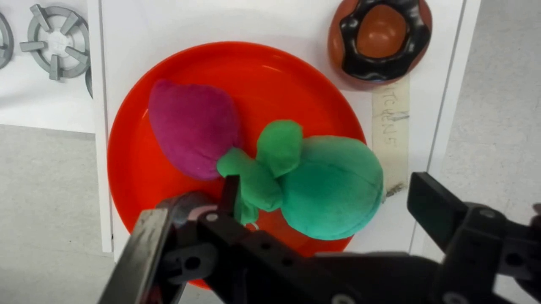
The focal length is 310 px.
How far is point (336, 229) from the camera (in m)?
0.176
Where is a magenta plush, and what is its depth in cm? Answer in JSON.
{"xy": [194, 128], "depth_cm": 18.6}
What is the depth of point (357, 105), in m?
0.220
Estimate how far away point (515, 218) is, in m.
1.106
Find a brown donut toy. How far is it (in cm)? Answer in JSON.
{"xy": [351, 63], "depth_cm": 18.9}
